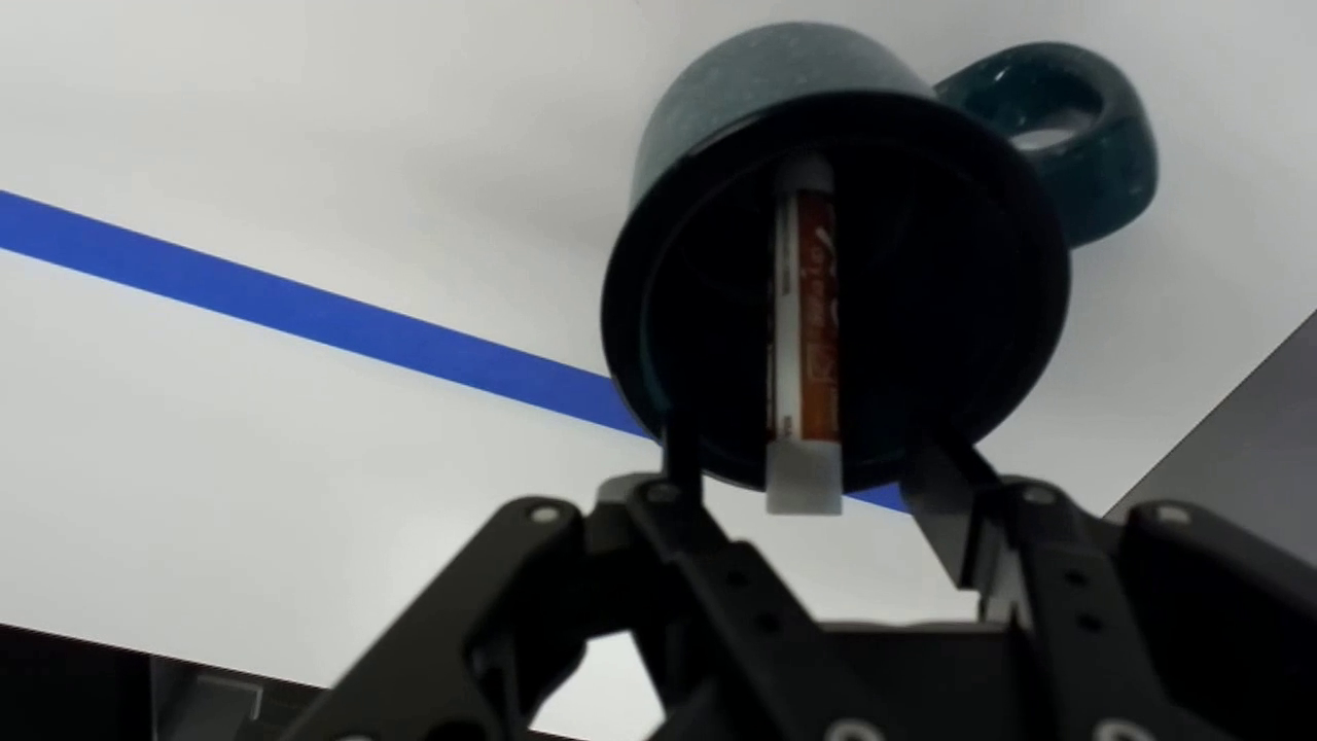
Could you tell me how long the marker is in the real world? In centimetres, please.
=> About 8.9 cm.
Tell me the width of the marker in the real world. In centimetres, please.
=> About 1.6 cm.
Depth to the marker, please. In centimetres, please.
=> About 18.7 cm.
